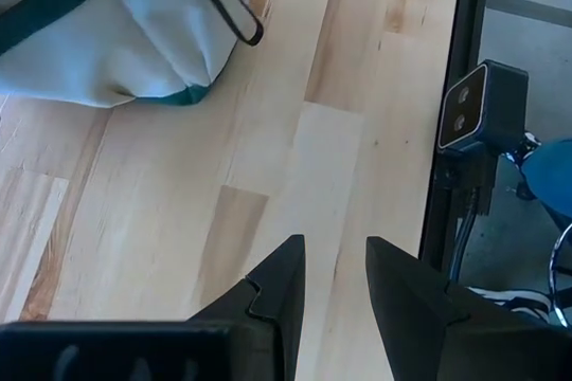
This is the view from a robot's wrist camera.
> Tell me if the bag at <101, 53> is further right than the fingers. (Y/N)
N
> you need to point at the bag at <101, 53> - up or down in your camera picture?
Up
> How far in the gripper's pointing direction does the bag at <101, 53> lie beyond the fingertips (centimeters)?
10.6 cm
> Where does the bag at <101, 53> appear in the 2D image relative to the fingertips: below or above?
Above
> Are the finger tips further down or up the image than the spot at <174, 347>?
Up
